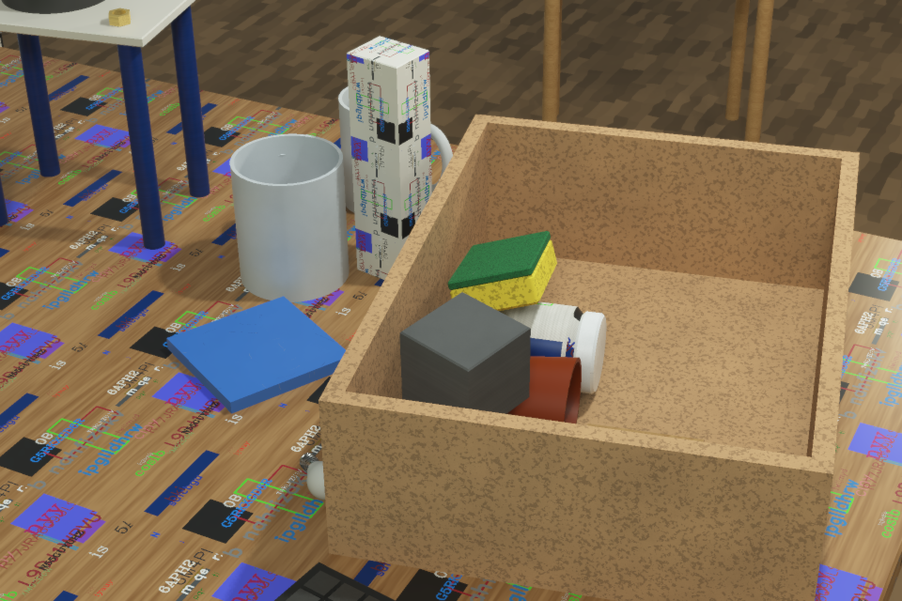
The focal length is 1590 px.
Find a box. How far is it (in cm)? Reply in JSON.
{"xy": [388, 147], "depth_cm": 121.6}
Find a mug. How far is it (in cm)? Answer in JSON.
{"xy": [290, 217], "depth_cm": 121.9}
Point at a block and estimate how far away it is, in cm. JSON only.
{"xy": [466, 358], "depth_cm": 98.2}
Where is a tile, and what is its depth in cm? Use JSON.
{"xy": [256, 353], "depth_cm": 118.2}
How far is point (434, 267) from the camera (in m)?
1.140
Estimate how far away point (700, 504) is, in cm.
91.4
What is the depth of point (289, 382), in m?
1.155
